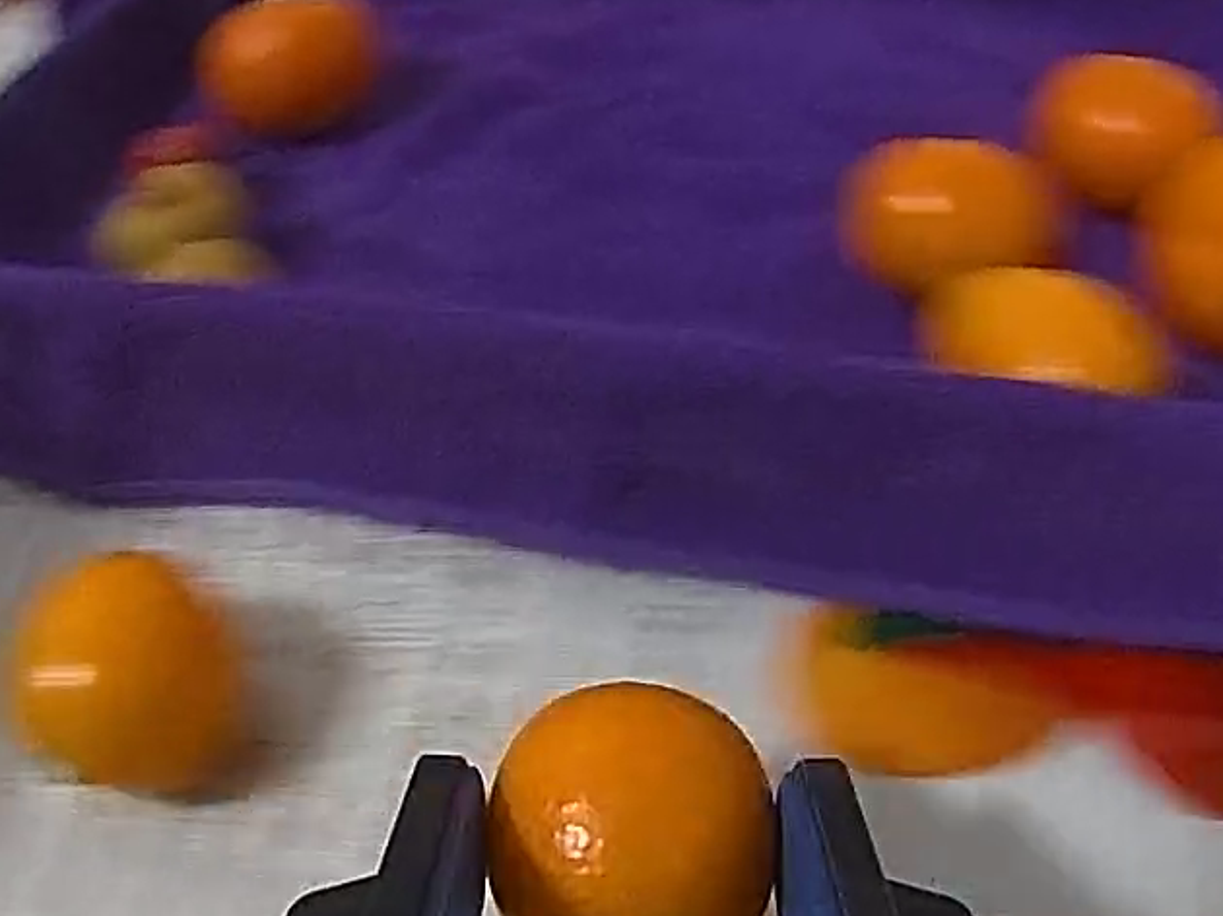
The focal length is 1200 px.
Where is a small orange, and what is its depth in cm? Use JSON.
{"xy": [631, 866], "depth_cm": 10.2}
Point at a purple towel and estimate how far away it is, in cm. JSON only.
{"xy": [608, 412], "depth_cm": 16.9}
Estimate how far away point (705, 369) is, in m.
0.16
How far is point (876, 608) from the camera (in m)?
0.17
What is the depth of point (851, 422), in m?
0.16
